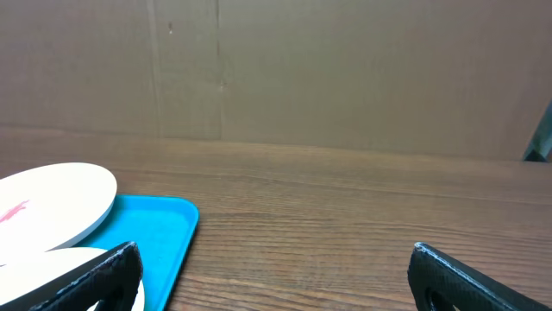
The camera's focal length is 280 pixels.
Prompt: Along the gripper's forward direction, how far do the fingertips have left to the white plate seen at (58, 195)? A rough figure will do.
Response: approx. 27 cm

Prompt: The tray seen at (152, 220): left or right of the hand?
Response: left

Prompt: For alignment with the white plate seen at (58, 195), is a left correction of the hand required? True or false?
Response: true

